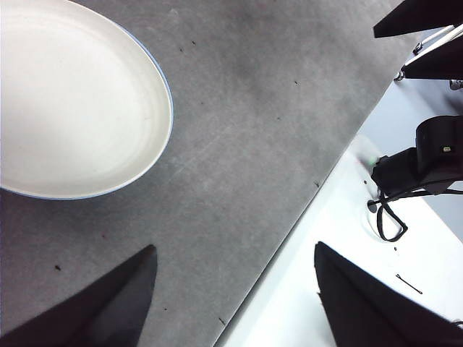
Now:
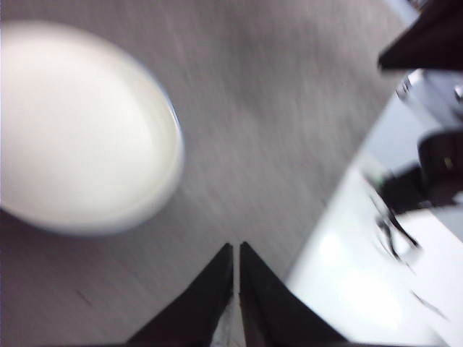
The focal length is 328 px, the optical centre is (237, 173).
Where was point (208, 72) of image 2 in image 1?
[205, 45]
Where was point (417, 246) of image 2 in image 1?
[406, 230]
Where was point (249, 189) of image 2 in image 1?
[242, 167]
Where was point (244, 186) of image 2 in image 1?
[237, 164]
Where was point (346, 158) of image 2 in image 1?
[342, 141]
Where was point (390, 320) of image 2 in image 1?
hidden
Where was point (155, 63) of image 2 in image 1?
[150, 33]
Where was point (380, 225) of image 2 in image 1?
[371, 209]
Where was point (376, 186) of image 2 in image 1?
[370, 171]
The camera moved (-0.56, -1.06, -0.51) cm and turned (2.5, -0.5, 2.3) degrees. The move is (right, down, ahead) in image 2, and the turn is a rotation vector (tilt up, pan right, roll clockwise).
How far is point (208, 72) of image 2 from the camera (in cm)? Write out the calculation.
Same point in image 1: (205, 45)
Lens distortion: small
Corrected for the turn = (205, 45) rotated by (-2.5, 0.5, -2.3) degrees = (204, 63)
Shift in y = 63 - 72 = -9 px, too small to triangulate
Depth ≈ 45.6 cm
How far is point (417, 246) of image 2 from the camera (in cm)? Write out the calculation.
Same point in image 1: (406, 230)
Lens distortion: small
Corrected for the turn = (406, 230) rotated by (-2.5, 0.5, -2.3) degrees = (414, 238)
Shift in y = 238 - 246 = -8 px, too small to triangulate
Depth ≈ 51.2 cm
